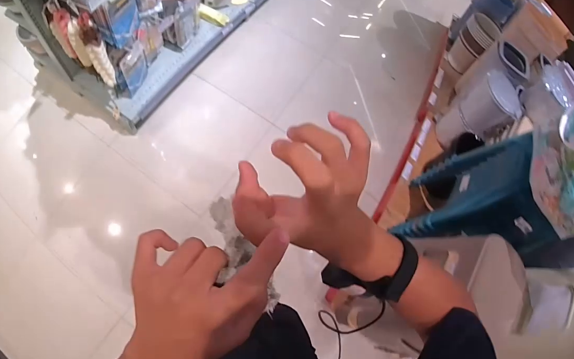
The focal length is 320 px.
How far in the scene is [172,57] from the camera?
1477mm

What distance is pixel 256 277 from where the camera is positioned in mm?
177

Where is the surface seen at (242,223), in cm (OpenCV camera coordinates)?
(-2.7, 2.7, 19.6)

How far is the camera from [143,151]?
164.3 cm

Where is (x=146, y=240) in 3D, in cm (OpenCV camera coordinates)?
(-10.3, 4.6, 22.2)

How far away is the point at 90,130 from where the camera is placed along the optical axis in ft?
4.920

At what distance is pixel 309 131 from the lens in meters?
0.228

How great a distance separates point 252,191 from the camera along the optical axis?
10.02 inches

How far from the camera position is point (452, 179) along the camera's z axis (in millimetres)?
1227

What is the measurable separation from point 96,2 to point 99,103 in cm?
76.3

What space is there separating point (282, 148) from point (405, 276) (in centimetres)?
19.3

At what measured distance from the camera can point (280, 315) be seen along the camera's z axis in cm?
77.1

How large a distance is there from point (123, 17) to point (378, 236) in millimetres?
1109

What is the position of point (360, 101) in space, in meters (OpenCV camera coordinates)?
(1.517, -1.526, 6.225)

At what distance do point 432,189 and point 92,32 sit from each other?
159.8cm

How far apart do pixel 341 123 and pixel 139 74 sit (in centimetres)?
133.5

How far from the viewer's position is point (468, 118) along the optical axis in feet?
4.918
